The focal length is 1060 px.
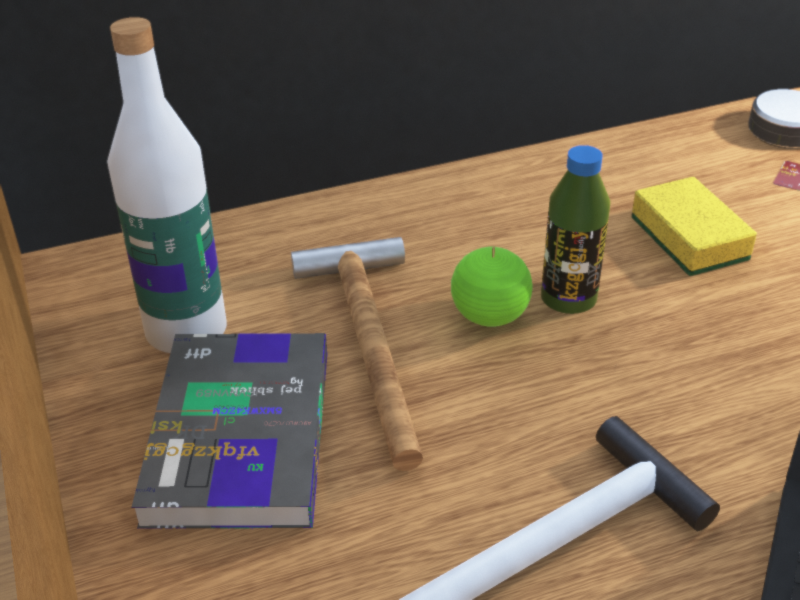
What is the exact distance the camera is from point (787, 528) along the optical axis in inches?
31.24

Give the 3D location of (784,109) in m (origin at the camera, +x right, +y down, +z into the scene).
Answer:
(0.443, -0.220, 1.228)

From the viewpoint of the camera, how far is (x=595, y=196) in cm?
93.3

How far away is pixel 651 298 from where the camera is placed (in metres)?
1.022

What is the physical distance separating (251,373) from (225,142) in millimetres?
489

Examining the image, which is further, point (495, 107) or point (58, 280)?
point (495, 107)

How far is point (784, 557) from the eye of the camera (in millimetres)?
773

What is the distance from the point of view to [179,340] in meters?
0.944

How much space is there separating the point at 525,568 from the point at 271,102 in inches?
28.62

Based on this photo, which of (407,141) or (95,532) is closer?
(95,532)

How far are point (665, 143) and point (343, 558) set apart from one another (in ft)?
2.237

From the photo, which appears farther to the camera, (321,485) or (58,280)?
(58,280)

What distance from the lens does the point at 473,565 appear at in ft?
2.476

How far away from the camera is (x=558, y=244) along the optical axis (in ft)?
3.159

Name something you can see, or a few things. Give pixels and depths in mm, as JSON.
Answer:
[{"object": "hammer", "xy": [580, 516], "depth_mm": 790}, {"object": "book", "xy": [235, 433], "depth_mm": 856}]

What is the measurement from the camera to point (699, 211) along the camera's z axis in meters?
1.074

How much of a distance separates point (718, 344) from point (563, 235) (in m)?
0.175

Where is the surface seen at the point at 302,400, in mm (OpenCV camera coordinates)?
(-81, 83, 884)
